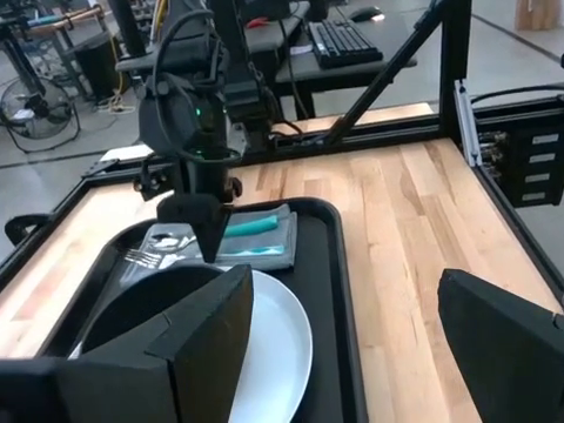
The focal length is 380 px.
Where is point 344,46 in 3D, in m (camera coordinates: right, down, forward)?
(0.161, -0.419, 0.957)

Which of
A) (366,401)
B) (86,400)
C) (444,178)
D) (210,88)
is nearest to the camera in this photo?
(86,400)

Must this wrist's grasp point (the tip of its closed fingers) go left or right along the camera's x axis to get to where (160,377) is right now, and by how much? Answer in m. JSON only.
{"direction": "left", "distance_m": 0.036}

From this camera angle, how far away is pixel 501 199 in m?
0.514

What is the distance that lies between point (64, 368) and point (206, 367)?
38 millimetres

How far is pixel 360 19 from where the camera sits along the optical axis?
1.248 meters

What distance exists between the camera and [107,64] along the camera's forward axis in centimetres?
405.0

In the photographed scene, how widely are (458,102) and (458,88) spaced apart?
0.076ft

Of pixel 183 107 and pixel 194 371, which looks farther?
pixel 183 107

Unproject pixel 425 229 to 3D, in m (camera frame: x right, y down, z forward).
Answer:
(0.193, 0.024, 0.496)

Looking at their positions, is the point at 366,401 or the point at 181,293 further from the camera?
the point at 181,293

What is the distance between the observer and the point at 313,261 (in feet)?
1.605

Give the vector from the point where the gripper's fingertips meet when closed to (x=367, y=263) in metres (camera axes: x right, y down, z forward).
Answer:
(0.088, 0.045, 0.361)

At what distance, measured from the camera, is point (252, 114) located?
0.662 meters

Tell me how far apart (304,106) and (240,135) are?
1.022ft

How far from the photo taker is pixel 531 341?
64 millimetres

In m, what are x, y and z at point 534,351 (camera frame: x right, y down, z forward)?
(0.044, 0.025, 0.063)

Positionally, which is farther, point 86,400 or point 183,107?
point 183,107

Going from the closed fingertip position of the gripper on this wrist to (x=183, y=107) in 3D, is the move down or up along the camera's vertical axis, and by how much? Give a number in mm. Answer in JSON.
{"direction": "up", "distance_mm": 121}

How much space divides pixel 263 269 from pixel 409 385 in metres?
0.228

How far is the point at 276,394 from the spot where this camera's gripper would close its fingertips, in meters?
0.281

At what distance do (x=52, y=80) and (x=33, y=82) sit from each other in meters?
0.164

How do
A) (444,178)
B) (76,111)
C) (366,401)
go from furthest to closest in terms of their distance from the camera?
(76,111) → (444,178) → (366,401)

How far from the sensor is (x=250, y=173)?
71.2 centimetres

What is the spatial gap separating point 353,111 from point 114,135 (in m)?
3.298

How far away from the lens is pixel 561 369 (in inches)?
2.25

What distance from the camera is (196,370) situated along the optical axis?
0.224ft
